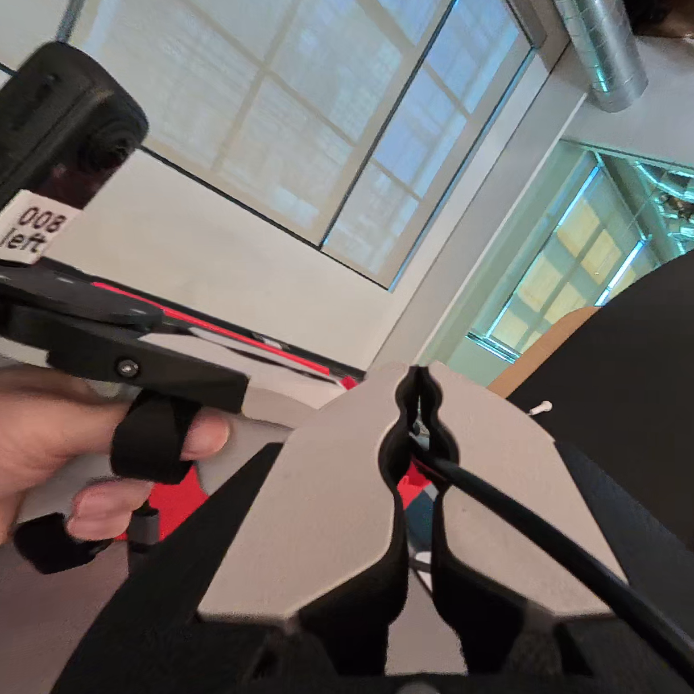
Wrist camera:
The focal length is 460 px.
please estimate depth for point 29,170
In m, please. Tell me briefly. Depth: 0.18 metres.
please estimate depth for point 147,153
In m, please. Tell me briefly. Depth: 2.67 metres.
please estimate depth for point 211,283
In m, please. Tell me briefly. Depth: 3.09 metres.
please estimate depth for point 297,143
In m, please. Tell me briefly. Depth: 3.03 metres.
please estimate depth for point 222,536
In m, please. Tell me briefly. Depth: 0.08 metres.
please estimate depth for point 154,514
In m, please. Tell me briefly. Depth: 0.25 metres.
How far from the camera would you say point 537,62 is? In m, please. Tell me briefly. Its depth is about 3.37 metres.
